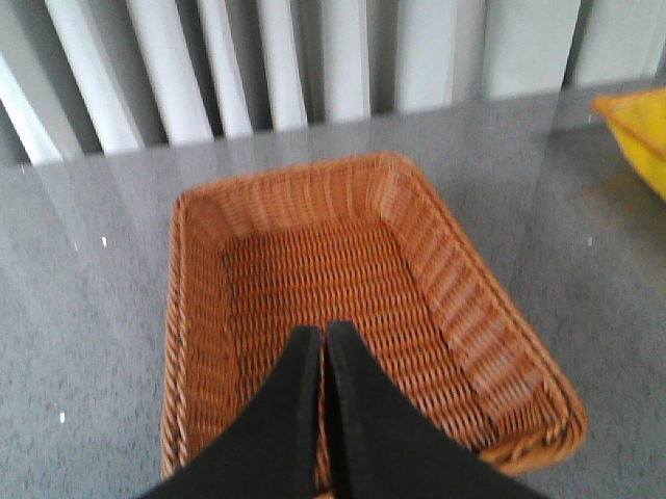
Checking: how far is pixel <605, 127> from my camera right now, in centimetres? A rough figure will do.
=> 67 centimetres.
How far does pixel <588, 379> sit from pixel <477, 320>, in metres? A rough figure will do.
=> 0.10 metres.
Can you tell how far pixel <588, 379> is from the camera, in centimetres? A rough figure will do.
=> 39 centimetres.
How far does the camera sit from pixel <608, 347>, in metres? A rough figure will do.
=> 0.41 metres.
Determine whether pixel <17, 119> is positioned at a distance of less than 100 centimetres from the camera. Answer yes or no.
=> Yes.
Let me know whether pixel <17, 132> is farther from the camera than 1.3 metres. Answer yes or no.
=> No.
